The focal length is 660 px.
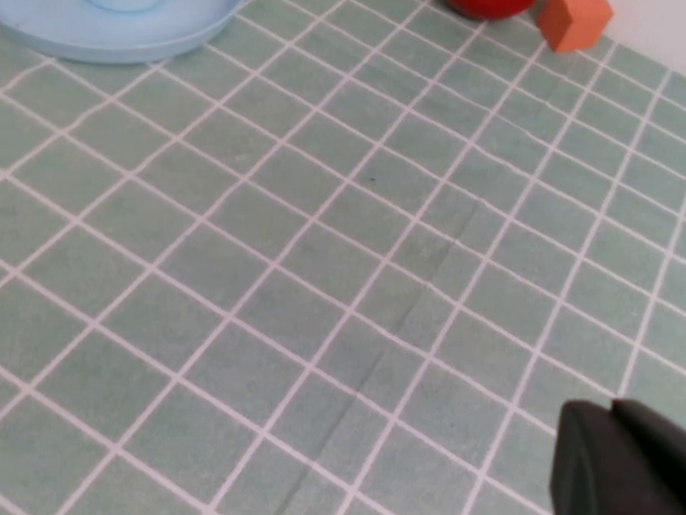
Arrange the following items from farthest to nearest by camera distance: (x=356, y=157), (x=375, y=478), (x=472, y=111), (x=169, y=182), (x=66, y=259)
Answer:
(x=472, y=111) → (x=356, y=157) → (x=169, y=182) → (x=66, y=259) → (x=375, y=478)

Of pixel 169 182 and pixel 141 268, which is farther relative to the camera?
pixel 169 182

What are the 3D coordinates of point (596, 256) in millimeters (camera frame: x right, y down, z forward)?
(149, -1, 393)

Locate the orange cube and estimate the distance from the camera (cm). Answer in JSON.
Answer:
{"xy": [576, 17], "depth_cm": 48.4}

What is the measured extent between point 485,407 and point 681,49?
351mm

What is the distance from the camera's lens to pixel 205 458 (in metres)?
0.279

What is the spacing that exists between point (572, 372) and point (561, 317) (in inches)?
1.28

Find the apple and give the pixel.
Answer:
(492,3)

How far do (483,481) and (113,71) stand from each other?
0.304m

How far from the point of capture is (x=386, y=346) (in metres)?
0.327

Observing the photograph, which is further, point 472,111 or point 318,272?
point 472,111

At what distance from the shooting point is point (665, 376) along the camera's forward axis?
35.3cm

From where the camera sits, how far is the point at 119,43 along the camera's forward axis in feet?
1.328

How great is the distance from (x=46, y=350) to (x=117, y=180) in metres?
0.102

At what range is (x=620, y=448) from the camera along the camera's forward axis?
0.312ft

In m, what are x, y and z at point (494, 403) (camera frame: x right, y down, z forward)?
(0.073, 0.071, 0.322)

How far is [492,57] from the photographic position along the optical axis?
488 millimetres

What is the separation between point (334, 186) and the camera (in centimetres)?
38.3

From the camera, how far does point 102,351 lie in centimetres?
29.4
